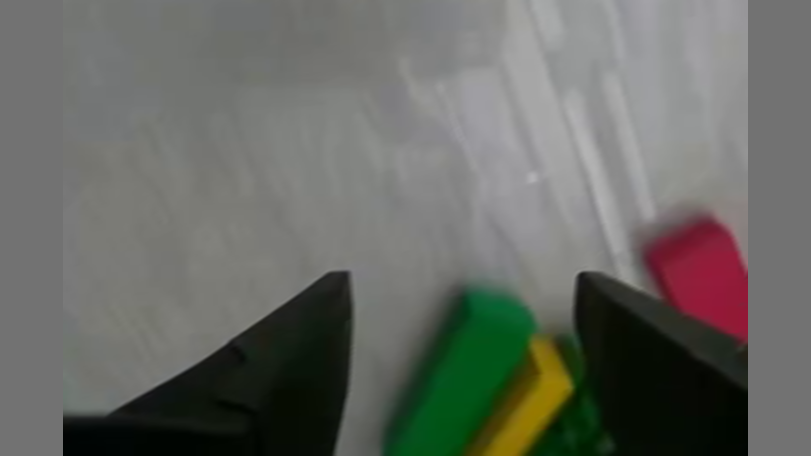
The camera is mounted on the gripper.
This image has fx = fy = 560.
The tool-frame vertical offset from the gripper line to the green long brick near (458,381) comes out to 9.2 centimetres down.
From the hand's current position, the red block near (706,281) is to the right.
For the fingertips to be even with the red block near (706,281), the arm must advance 9.7 centimetres.
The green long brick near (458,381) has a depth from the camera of 22.6 centimetres.
